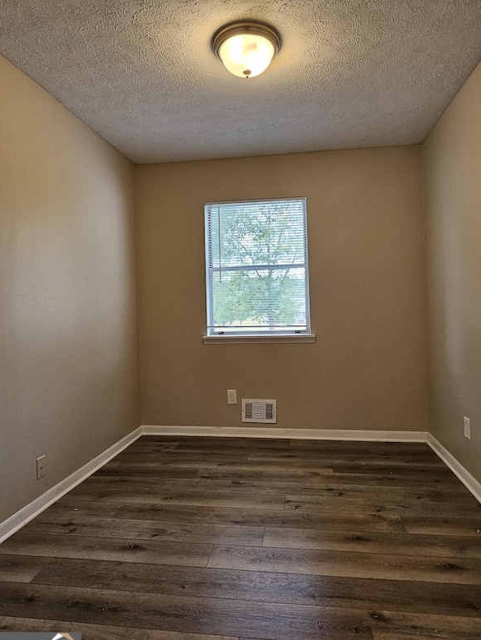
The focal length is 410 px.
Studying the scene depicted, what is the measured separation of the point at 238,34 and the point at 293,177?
177 cm

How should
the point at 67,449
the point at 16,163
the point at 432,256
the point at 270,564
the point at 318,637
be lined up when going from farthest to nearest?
the point at 432,256 > the point at 67,449 > the point at 16,163 > the point at 270,564 > the point at 318,637

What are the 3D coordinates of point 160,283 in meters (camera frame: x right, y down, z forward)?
(-0.76, -0.35, 3.93)

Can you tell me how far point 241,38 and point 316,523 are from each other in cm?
254

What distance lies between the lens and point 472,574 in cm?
176

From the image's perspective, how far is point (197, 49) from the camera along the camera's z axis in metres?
2.20

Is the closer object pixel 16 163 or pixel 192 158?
pixel 16 163

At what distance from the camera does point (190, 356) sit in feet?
12.7

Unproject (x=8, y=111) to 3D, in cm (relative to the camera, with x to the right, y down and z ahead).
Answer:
(-127, -114, 224)

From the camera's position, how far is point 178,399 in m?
3.90

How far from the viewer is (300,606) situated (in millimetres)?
1599

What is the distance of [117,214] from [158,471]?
7.08ft

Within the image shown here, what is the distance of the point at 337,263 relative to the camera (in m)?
3.67

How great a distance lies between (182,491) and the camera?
2.66 metres

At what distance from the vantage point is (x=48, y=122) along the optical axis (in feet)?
8.55

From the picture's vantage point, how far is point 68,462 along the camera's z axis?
2754 mm

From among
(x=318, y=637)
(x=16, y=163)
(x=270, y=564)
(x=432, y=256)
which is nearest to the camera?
(x=318, y=637)

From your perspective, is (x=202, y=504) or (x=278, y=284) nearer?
(x=202, y=504)

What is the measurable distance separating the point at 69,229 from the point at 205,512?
2.03m

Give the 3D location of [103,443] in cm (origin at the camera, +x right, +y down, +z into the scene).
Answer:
(-107, 96, 322)

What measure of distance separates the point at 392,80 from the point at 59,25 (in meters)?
1.91

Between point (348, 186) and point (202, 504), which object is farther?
point (348, 186)

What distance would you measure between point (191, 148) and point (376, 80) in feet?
5.34
